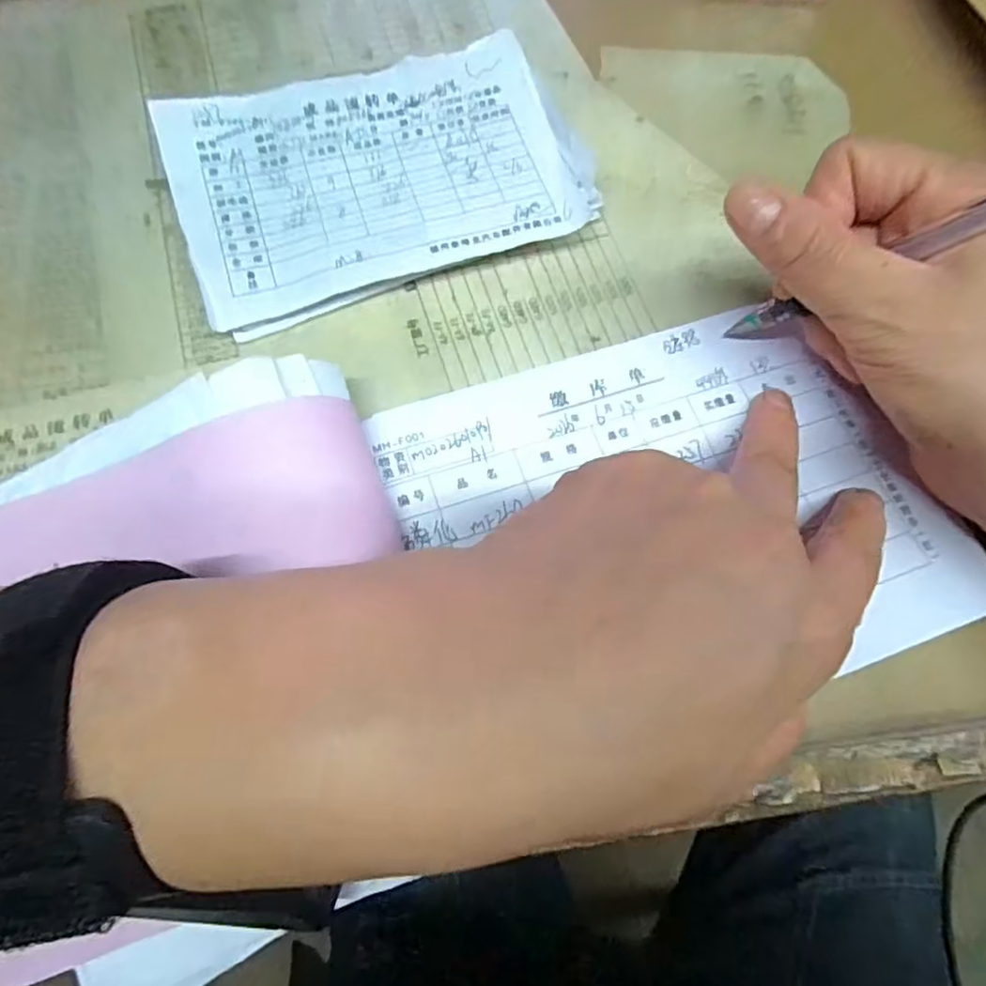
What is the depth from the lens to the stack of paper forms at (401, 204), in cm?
24.1
